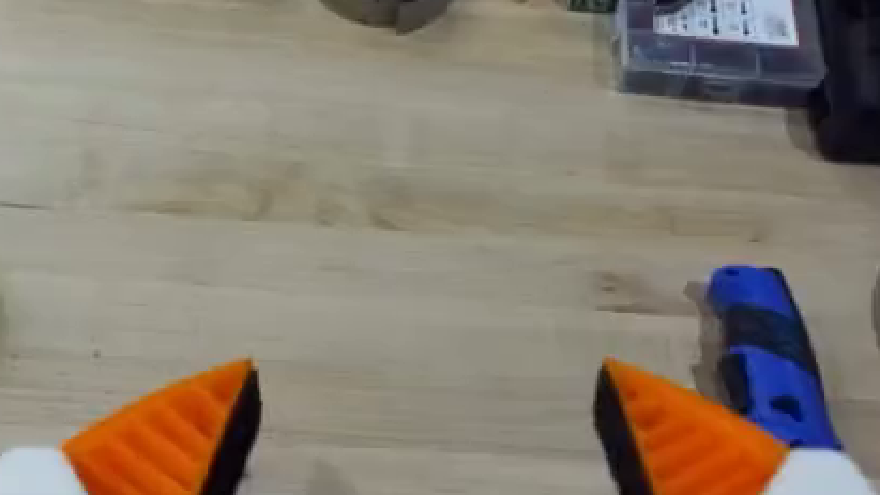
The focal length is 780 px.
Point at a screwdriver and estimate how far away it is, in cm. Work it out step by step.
Position in the image: (765, 356)
Opposite edges: (721, 375), (811, 349)
Size in pixels = √((811 − 721)² + (375 − 349)²) = 94 px
Physical size ≈ 4.8 cm
Distance from the camera = focal length × physical size / size in pixels = 780 × 4.8 / 94 = 39.8 cm
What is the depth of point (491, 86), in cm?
52.9
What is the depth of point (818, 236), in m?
0.49
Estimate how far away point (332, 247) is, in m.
0.47
